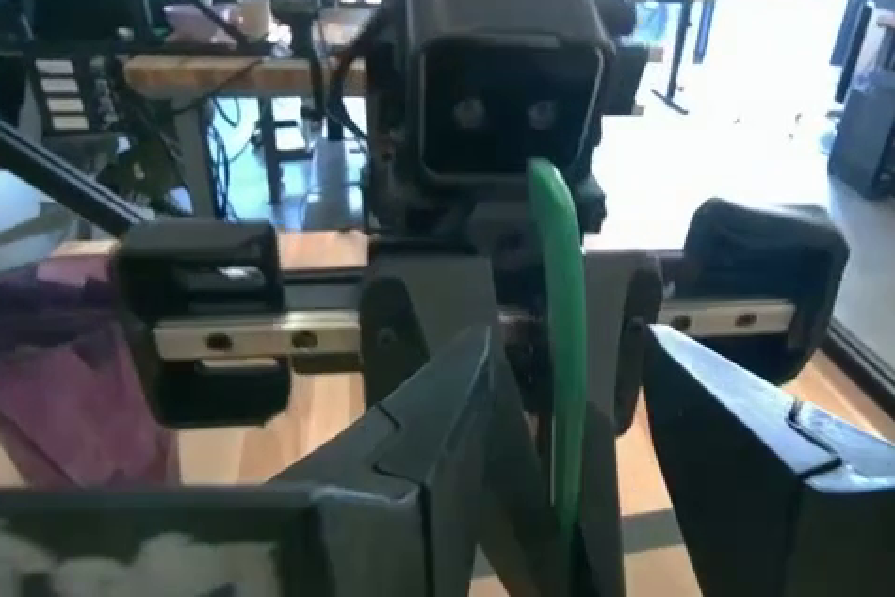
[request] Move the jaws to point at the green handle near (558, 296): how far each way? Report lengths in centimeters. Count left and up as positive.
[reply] [+0.5, +1.7]
